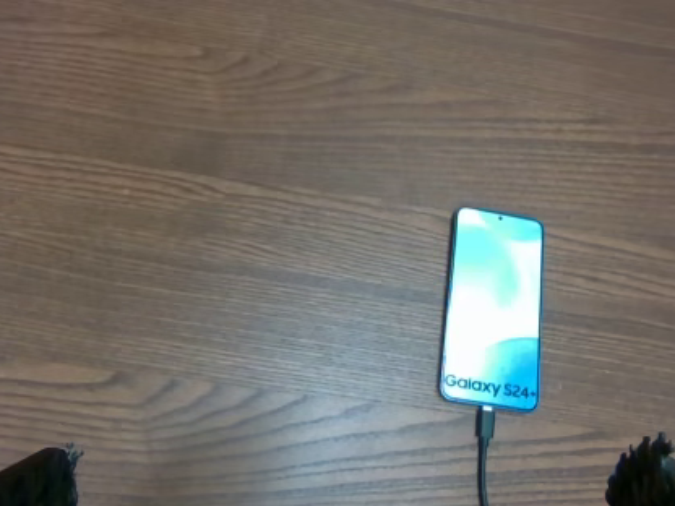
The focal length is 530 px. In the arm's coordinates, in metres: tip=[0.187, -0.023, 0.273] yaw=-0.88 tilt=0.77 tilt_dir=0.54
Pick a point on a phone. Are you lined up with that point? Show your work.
Phone: at (494, 305)
Spot straight below the gripper: (270, 461)
Error right in the image ≈ 0.169 m
Error up in the image ≈ 0.118 m
Image right, in the arm's axes = (cos(yaw), sin(yaw)) = (cos(-0.88), sin(-0.88)) = (0.637, -0.771)
Image up, in the arm's axes = (-sin(yaw), cos(yaw)) = (0.771, 0.637)
Move = error right · image right + error up · image up = 0.169 · (0.637, -0.771) + 0.118 · (0.771, 0.637) = (0.199, -0.055) m
Goal = tip + move = (0.187, -0.023) + (0.199, -0.055) = (0.386, -0.078) m
Distance to move = √(0.199² + (-0.055)²) = 0.206 m
Lined up (within 0.02 m)? 0.206 ≥ 0.02, so no
